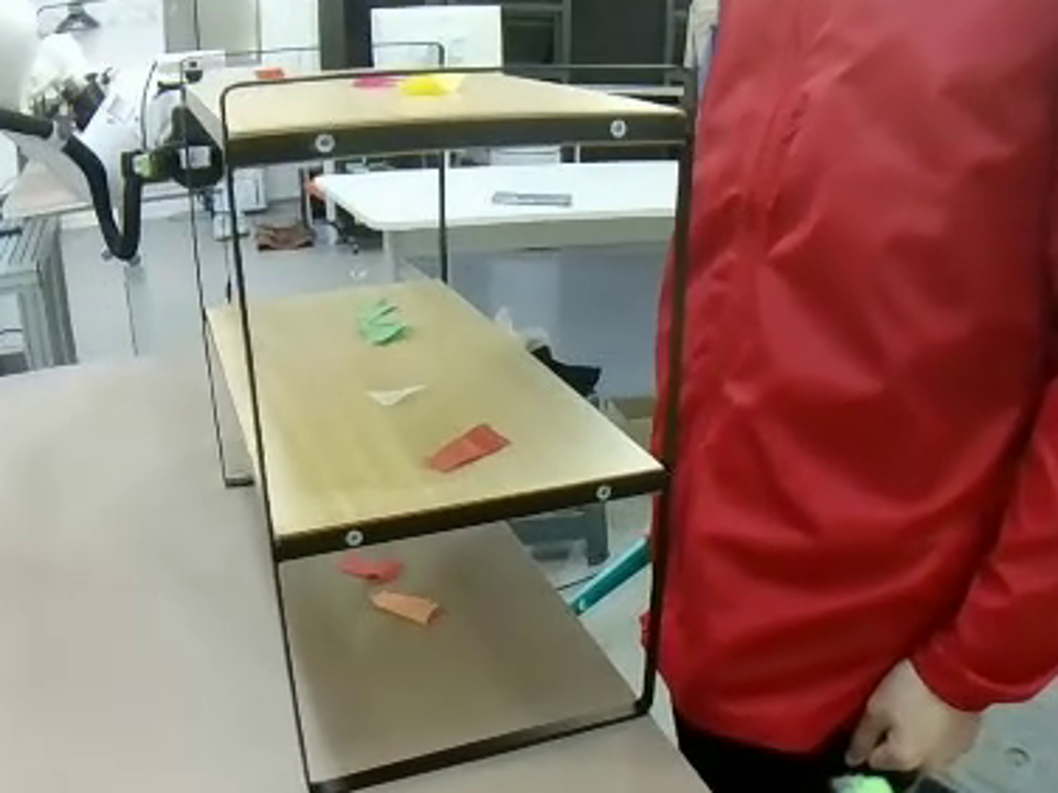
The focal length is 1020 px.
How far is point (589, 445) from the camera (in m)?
0.542
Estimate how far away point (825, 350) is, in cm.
57.8
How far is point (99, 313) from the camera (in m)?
3.440
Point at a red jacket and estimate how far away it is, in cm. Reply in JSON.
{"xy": [977, 122], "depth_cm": 47.1}
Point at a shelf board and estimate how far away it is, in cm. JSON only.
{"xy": [400, 698], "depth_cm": 60.9}
